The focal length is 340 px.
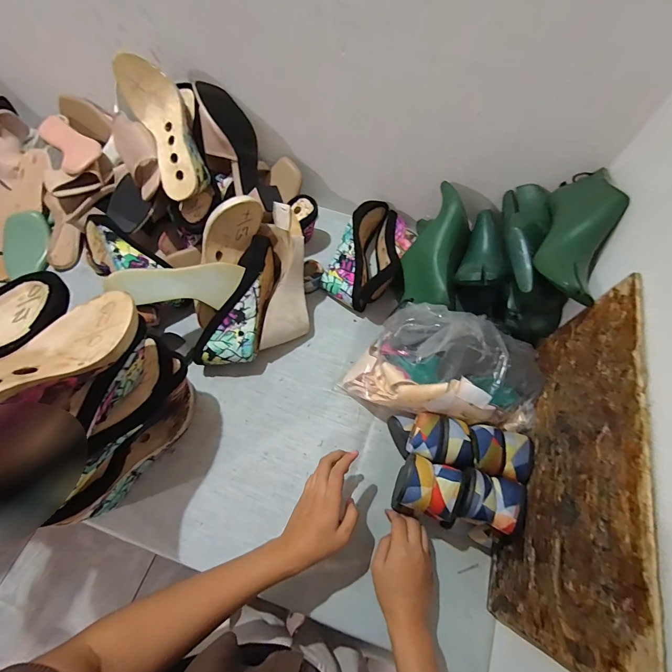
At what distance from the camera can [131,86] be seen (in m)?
0.53

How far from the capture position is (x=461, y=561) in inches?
18.59

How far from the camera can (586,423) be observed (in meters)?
0.37

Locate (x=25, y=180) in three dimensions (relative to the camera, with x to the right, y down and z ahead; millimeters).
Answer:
(-619, -310, 682)

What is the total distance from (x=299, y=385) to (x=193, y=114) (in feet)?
1.59

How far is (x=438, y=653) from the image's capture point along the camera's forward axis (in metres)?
0.42

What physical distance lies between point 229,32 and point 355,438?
0.70m

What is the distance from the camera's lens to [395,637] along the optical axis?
14.60 inches

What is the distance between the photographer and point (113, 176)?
2.166ft

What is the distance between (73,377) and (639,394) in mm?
530

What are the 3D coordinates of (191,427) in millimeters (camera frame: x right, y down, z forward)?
(-229, 146, 540)

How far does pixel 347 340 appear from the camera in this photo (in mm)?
609

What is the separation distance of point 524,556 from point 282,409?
0.37m

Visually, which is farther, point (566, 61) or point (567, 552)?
point (566, 61)

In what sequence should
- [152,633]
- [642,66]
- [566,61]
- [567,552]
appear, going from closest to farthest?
[152,633] → [567,552] → [642,66] → [566,61]

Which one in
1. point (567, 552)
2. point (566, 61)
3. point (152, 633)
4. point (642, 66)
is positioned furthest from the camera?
point (566, 61)

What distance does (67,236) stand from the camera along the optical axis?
64.5 cm

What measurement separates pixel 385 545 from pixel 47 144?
3.203ft

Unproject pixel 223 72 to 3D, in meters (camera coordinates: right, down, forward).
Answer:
(-0.198, -0.462, 0.599)

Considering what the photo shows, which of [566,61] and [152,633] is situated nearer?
[152,633]

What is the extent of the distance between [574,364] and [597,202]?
218 millimetres

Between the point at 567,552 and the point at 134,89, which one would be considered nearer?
the point at 567,552

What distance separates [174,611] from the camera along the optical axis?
0.31 meters
